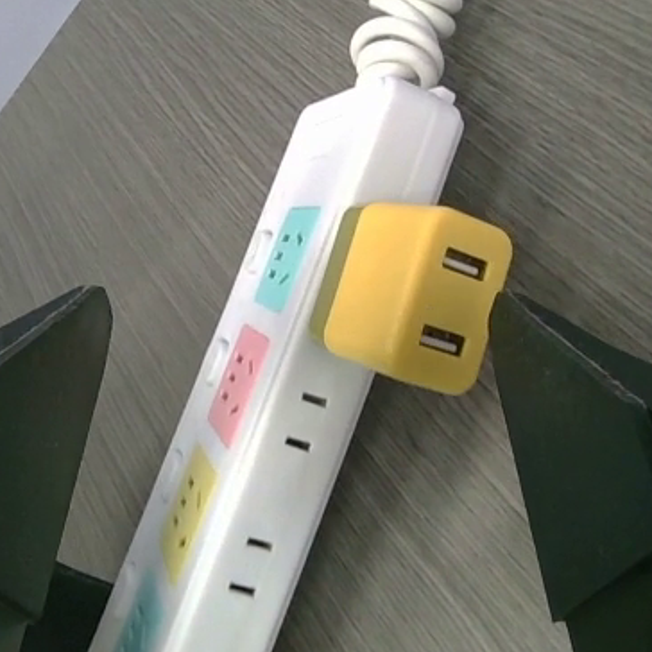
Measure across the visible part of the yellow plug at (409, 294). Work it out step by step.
True size ≈ 4.0 cm
Edges: (386, 376), (436, 206)
Size in the image = √((436 − 386)² + (376 − 206)²) = 177 px
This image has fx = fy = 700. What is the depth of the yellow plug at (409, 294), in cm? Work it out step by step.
Distance = focal length × true size / size in the image = 700 × 4.0 / 177 = 15.8 cm
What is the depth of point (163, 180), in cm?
34.1
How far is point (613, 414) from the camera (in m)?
0.09
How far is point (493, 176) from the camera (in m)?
0.25
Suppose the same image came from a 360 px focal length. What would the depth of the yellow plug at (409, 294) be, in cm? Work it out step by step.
Distance = focal length × true size / size in the image = 360 × 4.0 / 177 = 8.1 cm
